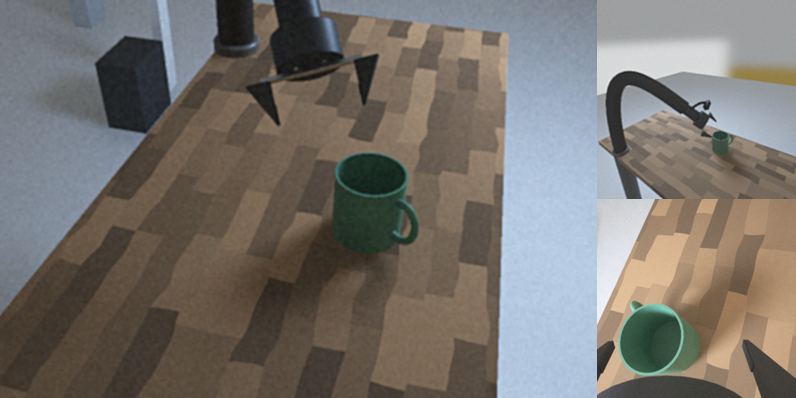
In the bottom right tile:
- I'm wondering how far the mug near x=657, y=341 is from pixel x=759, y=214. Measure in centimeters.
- They're about 31.8 cm apart.
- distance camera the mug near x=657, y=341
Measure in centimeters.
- Close to 32.2 cm.
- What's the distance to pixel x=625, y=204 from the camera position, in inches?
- Roughly 71.0 in from the viewpoint.
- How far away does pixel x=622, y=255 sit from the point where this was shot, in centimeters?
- Close to 157.0 cm.
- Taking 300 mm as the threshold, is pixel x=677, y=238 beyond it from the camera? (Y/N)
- Y.
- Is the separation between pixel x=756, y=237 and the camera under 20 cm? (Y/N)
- N.
